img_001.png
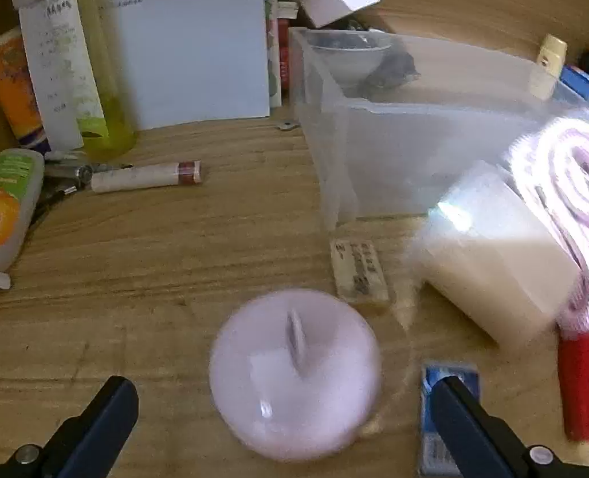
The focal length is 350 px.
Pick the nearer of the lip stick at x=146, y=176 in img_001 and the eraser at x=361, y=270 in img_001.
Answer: The eraser sits closer.
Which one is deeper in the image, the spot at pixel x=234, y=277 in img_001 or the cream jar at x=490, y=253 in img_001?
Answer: The spot at pixel x=234, y=277 in img_001 is further.
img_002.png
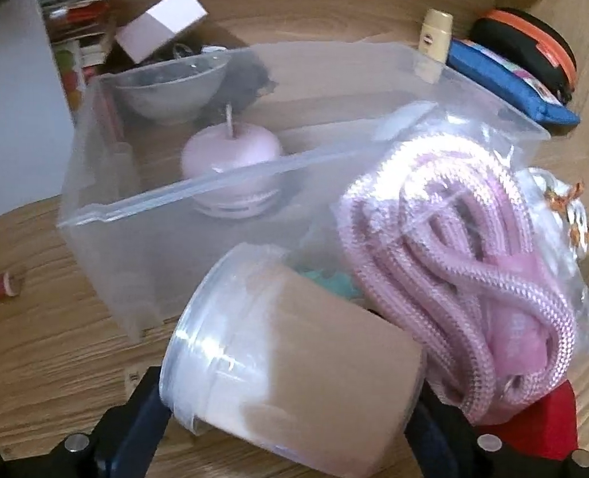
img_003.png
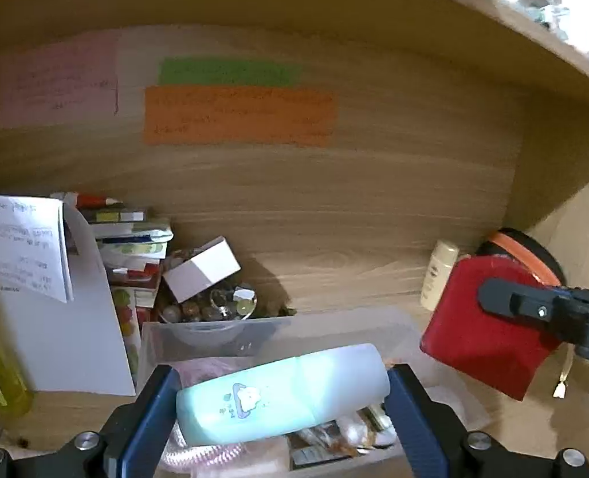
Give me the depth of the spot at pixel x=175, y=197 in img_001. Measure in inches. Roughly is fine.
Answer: About 9 inches from the camera.
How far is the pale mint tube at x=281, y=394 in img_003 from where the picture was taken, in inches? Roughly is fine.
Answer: Looks like 4 inches.
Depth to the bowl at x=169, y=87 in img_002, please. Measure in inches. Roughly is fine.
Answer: That's 9 inches.
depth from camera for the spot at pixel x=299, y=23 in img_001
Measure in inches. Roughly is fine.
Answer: Estimated at 12 inches.
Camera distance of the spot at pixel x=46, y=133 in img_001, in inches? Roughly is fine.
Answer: Roughly 10 inches from the viewpoint.
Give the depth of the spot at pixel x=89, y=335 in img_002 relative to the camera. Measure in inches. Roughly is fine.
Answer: Maybe 6 inches.
